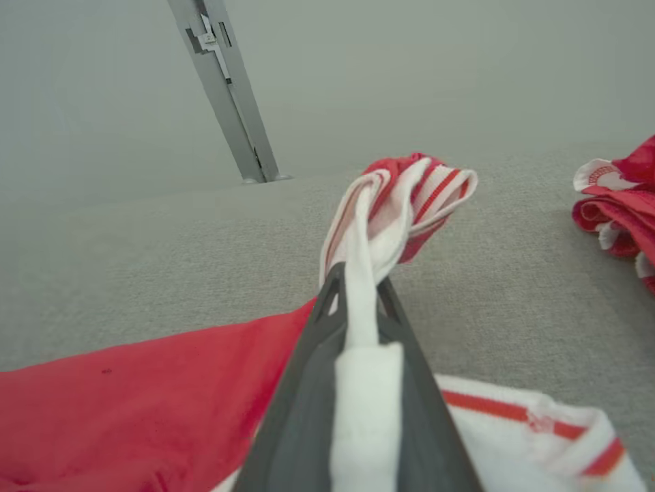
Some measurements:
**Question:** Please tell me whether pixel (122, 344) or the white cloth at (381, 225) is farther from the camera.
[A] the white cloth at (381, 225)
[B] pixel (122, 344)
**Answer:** B

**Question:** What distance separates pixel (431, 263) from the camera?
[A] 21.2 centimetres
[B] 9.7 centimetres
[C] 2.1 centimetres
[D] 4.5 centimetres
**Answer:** A

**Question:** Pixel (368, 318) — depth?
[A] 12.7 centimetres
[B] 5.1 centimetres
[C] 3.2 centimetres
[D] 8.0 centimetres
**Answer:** D

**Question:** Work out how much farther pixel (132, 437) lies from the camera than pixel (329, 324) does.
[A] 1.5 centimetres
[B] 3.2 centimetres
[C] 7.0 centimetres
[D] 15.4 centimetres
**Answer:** C

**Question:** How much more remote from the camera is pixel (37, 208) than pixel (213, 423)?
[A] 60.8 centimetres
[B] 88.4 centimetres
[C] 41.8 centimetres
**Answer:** A

